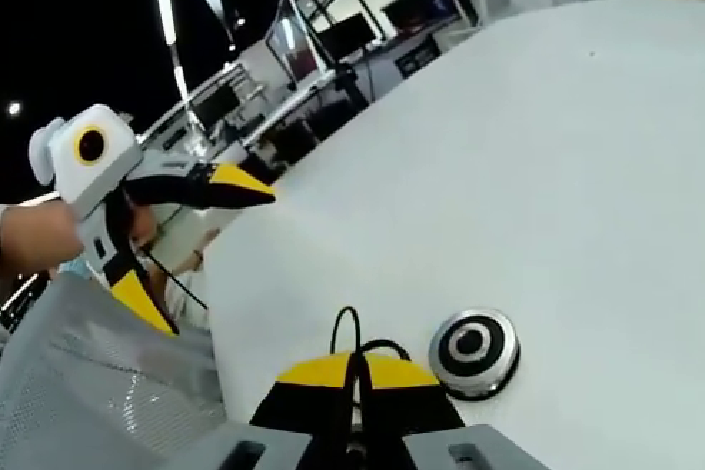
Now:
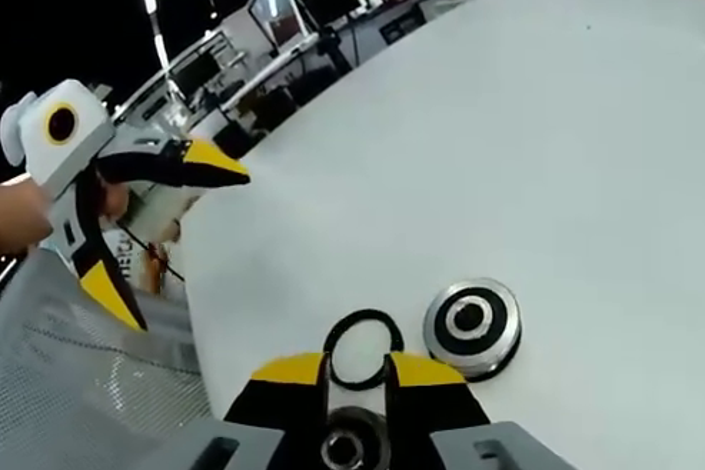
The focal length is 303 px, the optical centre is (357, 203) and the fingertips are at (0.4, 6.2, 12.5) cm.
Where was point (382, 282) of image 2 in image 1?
[393, 307]
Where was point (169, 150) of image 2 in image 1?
[196, 173]
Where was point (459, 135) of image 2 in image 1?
[468, 169]
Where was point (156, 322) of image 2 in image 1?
[178, 346]
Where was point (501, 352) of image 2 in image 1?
[499, 372]
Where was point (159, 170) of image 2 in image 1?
[186, 193]
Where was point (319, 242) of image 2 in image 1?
[337, 273]
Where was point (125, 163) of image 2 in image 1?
[152, 187]
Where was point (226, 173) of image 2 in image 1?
[252, 193]
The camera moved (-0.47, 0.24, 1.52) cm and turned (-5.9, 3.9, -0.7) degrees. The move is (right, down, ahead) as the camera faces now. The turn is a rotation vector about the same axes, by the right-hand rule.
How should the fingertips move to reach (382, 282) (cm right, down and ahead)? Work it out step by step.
Same point in image 1: (393, 307)
Lens distortion: too large to triangulate
Depth by eye ≈ 17.4 cm
Right of the camera ≈ 1.5 cm
Down from the camera ≈ 4.7 cm
From the fingertips = (right, down, depth) − fingertips = (1.5, 4.7, 17.4) − (0.4, 6.2, 12.5) = (1.1, -1.5, 4.9) cm
Between the fingers? no
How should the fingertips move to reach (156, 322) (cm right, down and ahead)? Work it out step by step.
Same point in image 1: (178, 346)
Lens distortion: too large to triangulate
Depth by eye ≈ 24.5 cm
Right of the camera ≈ -20.7 cm
Down from the camera ≈ 12.3 cm
From the fingertips = (right, down, depth) − fingertips = (-20.7, 12.3, 24.5) − (0.4, 6.2, 12.5) = (-21.1, 6.1, 12.0) cm
Between the fingers? no
